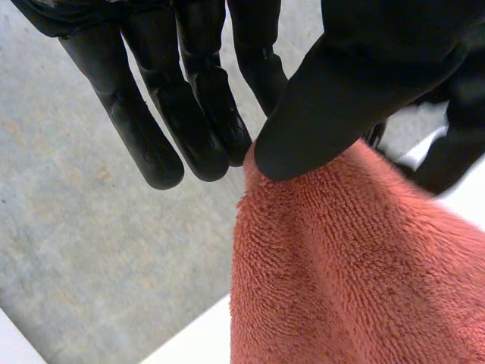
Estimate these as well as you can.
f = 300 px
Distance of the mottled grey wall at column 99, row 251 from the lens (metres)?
around 0.670 m
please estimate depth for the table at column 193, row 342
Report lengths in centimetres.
around 63.2 cm
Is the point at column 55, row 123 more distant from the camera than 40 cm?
yes
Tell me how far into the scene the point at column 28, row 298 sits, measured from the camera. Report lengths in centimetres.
around 63.3 cm
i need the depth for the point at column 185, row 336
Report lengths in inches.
around 26.5 in
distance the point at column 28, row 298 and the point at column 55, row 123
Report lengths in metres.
around 0.381 m
